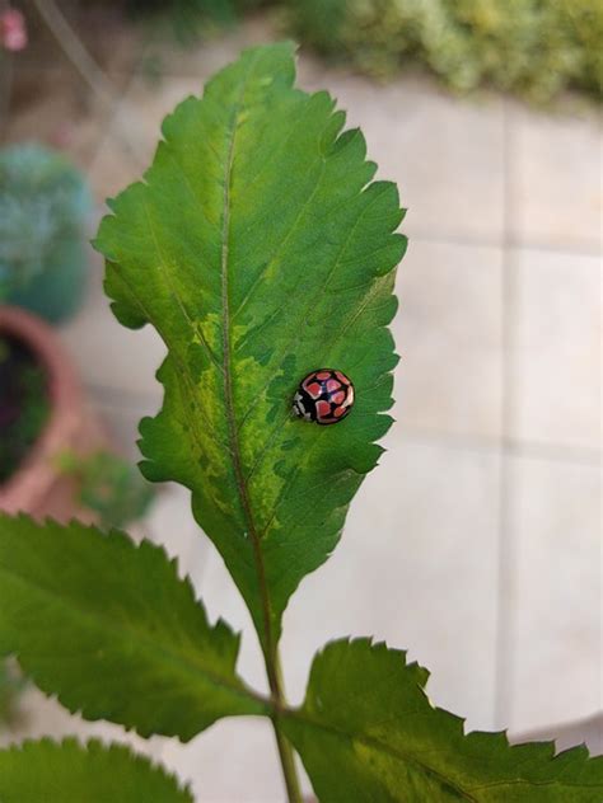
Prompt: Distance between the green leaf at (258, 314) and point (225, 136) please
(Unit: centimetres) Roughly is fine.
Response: 2 centimeters

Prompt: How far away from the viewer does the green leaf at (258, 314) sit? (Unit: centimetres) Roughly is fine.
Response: 13 centimeters

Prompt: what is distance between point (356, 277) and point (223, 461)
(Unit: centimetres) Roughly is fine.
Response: 2 centimeters

